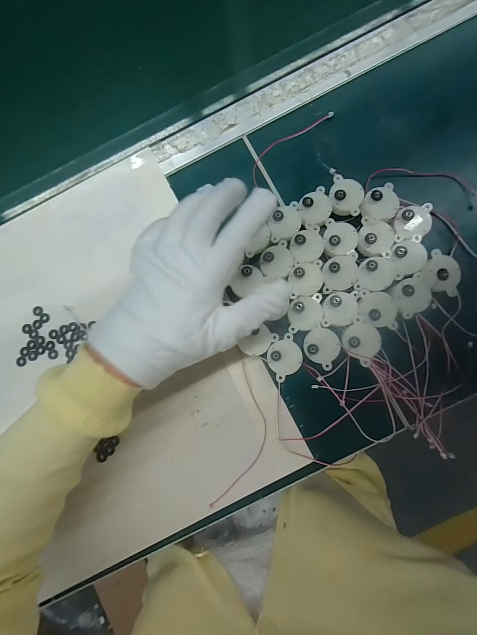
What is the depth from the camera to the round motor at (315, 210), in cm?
27.5
